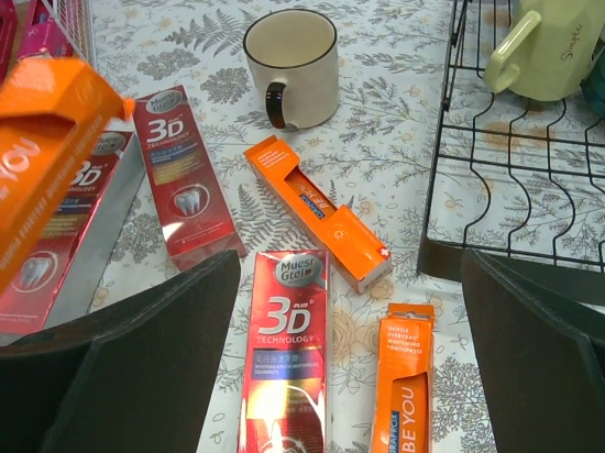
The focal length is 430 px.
**Question:** For the shortest reach from an image edge to the slanted orange carton near column 57, row 106, should the arm enter from the left or right edge?
**Answer:** left

**Question:** Which side of the frame, left or right, is free of the slanted orange carton near column 57, row 106?
**Answer:** right

**Question:** Suppose the cream mug near column 541, row 62 moved straight down the image without any sideways drift. Would it end up in the right half of the frame?
**Answer:** yes

